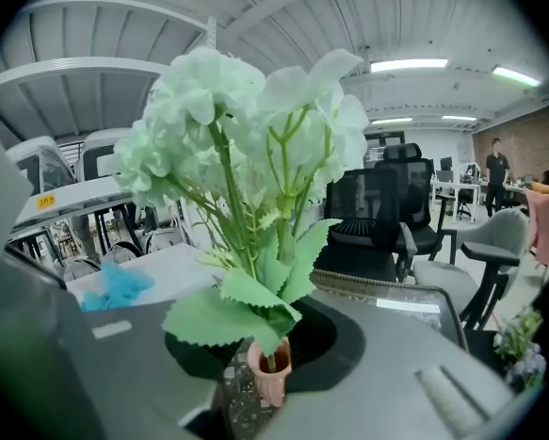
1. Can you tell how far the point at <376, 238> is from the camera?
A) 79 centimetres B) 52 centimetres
A)
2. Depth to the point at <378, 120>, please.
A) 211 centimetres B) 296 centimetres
B)
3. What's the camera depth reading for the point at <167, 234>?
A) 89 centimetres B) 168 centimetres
A)
